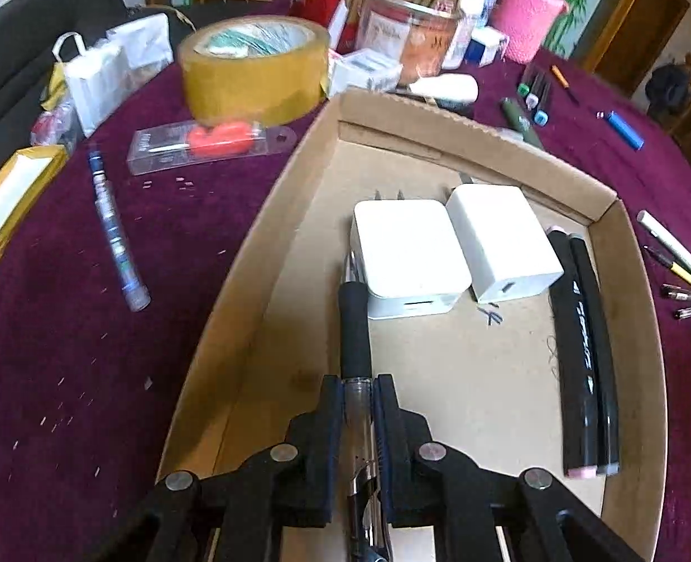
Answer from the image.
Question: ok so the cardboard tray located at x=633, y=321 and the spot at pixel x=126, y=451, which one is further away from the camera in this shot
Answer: The cardboard tray located at x=633, y=321

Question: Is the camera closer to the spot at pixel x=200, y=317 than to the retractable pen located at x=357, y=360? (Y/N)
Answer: N

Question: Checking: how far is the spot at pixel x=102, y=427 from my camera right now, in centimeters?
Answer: 11.3 centimeters

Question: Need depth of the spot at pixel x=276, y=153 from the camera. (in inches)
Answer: 8.0 inches

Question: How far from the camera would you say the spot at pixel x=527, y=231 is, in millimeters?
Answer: 162 millimeters

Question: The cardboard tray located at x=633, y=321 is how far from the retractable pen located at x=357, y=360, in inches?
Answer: 6.6 inches

